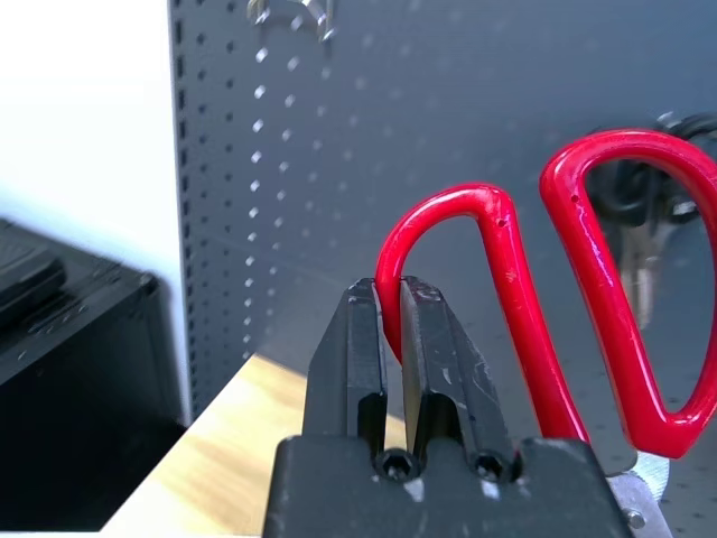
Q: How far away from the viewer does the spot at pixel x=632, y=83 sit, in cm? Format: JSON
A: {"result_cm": 22.8}
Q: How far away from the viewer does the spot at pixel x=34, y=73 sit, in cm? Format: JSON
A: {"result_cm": 57.7}
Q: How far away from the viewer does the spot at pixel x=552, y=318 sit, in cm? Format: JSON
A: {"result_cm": 30.7}
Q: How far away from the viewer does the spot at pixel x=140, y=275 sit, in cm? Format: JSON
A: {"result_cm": 68.0}
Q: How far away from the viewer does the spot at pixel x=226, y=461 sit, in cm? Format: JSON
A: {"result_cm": 35.6}
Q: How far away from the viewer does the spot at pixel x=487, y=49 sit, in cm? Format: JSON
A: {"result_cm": 24.6}
